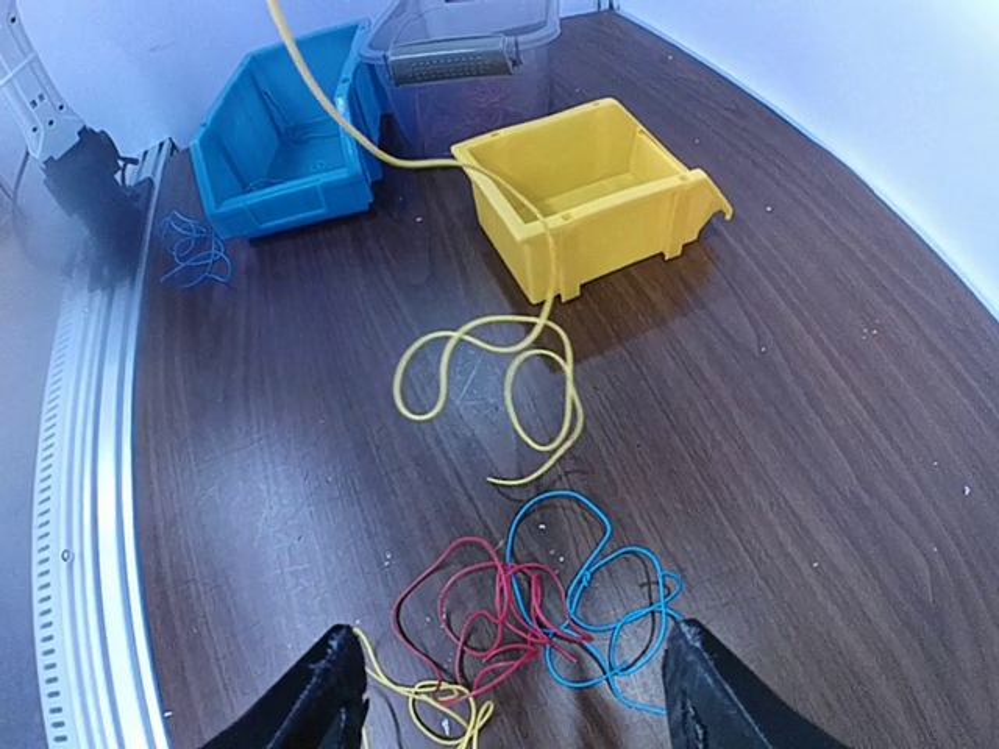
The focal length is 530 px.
The TCP, moving up or down in the tool frame to center on the small yellow bin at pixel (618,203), needs to go 0.057 m up.
The side of the gripper that the small yellow bin is on is the right.
Ignoring sideways offset, the small yellow bin is ahead of the fingertips along the gripper's pointing direction by 0.266 m.
